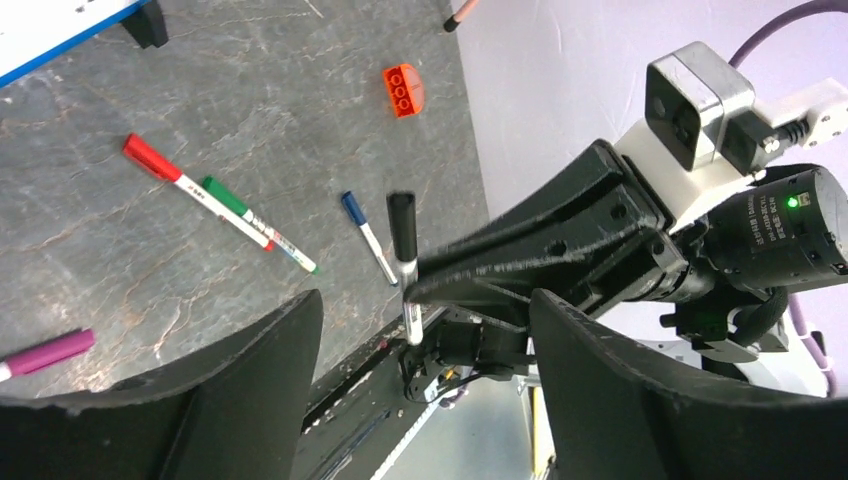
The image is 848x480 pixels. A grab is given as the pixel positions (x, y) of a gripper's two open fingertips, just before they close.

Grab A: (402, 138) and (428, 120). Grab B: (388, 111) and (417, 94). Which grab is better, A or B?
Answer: B

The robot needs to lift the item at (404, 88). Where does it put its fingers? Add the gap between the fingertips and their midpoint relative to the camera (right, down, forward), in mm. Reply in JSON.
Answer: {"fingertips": [[397, 62], [405, 125]], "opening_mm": 84, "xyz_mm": [-41, -201, 587]}

